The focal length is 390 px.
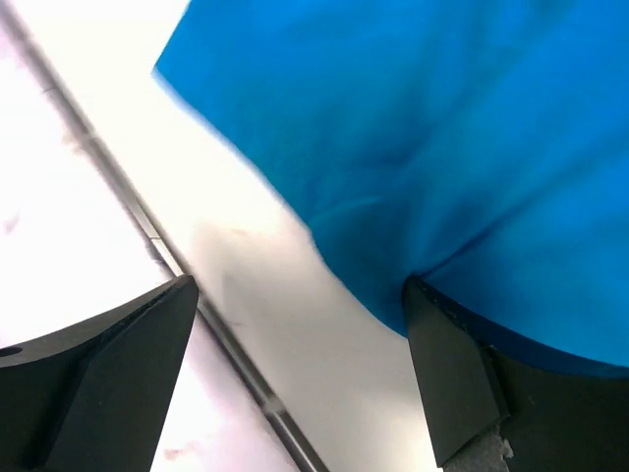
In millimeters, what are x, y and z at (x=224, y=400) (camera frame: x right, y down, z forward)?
(-47, 82, 198)

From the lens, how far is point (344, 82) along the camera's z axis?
134 mm

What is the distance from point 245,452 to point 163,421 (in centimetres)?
10.1

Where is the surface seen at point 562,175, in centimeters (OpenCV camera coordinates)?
(7.7, -2.1, 11.9)

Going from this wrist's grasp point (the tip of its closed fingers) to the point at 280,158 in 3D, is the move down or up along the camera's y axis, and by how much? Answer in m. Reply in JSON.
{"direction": "up", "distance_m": 0.049}

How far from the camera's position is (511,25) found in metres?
0.113

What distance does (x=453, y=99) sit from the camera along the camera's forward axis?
12.3 centimetres

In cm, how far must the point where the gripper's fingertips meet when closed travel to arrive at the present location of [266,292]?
3.1

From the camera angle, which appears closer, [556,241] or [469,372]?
[469,372]

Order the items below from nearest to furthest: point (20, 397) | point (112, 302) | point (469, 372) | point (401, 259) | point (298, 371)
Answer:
point (20, 397) < point (469, 372) < point (401, 259) < point (298, 371) < point (112, 302)

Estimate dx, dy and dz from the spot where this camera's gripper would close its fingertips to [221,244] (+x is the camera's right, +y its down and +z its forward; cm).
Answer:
(-3.6, -1.5, 2.6)

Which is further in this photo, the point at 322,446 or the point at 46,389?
the point at 322,446

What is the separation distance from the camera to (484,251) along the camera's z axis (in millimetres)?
134

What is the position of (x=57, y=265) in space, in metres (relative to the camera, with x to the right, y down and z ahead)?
(-0.144, 0.013, 0.213)

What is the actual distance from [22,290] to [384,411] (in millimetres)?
222

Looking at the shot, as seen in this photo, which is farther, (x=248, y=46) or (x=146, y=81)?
(x=146, y=81)

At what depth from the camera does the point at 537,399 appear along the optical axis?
61 millimetres

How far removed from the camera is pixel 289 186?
6.03 inches

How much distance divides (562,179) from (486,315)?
0.171 feet

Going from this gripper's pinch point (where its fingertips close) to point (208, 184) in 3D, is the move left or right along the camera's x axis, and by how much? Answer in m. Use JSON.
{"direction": "left", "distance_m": 0.040}

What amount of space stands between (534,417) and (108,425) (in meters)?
0.087

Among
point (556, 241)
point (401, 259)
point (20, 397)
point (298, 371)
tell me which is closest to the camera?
point (20, 397)

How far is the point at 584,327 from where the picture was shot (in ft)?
0.424

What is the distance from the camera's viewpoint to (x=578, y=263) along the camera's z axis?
12.5 cm

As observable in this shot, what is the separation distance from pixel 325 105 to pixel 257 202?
5.0 centimetres

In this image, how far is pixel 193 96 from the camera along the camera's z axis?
0.154m
